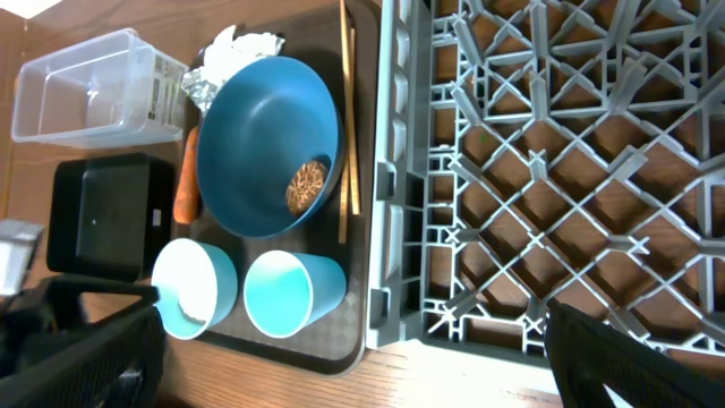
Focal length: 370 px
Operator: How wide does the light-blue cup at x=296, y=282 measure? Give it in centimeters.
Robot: 9.6 cm
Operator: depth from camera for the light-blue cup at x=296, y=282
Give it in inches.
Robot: 15.5 in
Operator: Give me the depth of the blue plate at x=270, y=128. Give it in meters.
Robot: 0.456 m
